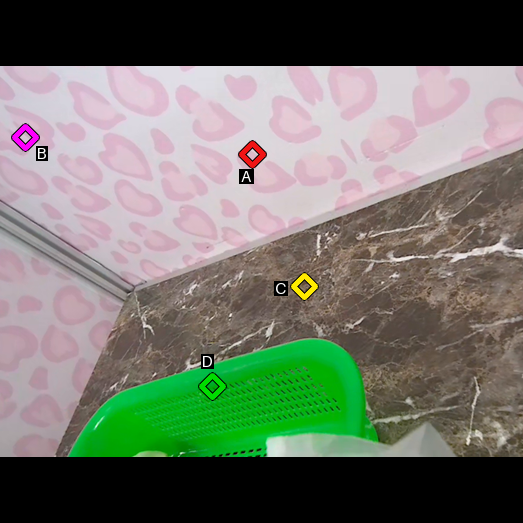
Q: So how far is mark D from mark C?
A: 187 millimetres.
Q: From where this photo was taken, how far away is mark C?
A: 546 millimetres.
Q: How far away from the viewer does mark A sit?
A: 599 millimetres.
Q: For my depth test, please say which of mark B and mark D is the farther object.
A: Mark B.
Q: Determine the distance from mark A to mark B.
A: 330 millimetres.
